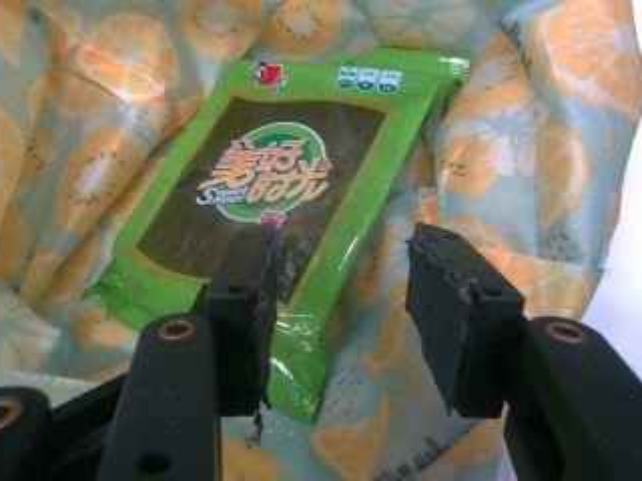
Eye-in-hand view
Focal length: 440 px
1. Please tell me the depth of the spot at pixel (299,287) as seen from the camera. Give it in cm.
~14.4cm
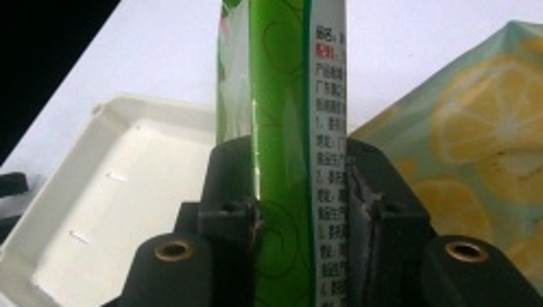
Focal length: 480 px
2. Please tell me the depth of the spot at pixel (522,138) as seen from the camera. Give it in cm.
~17.0cm
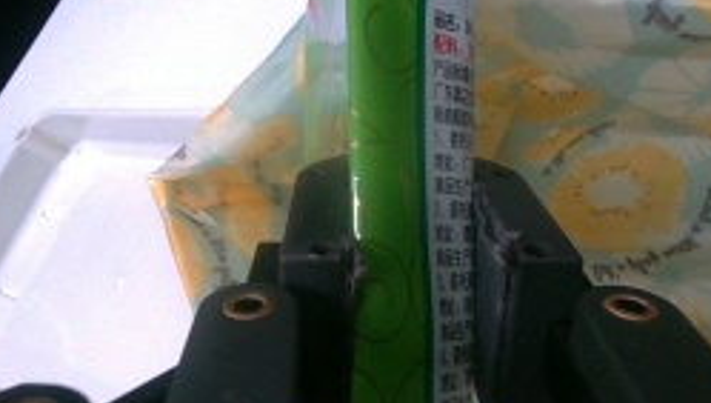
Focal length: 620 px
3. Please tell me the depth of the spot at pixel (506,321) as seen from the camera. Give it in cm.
~8.0cm
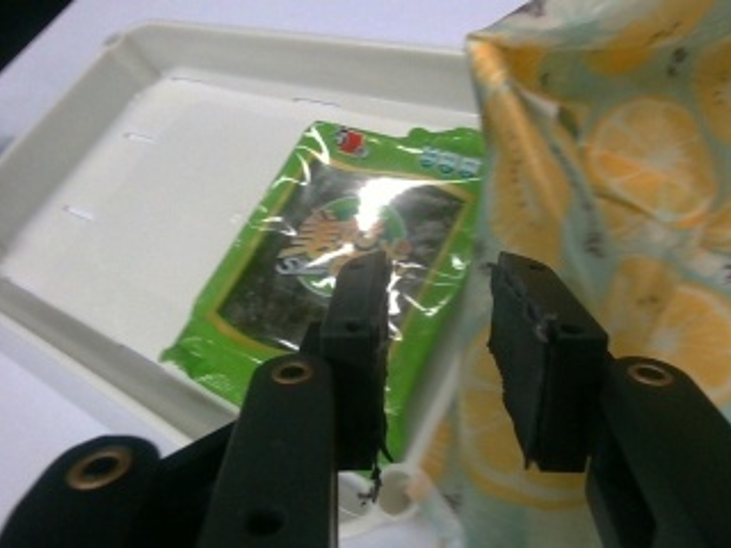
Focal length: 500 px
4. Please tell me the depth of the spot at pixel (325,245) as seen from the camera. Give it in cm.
~24.6cm
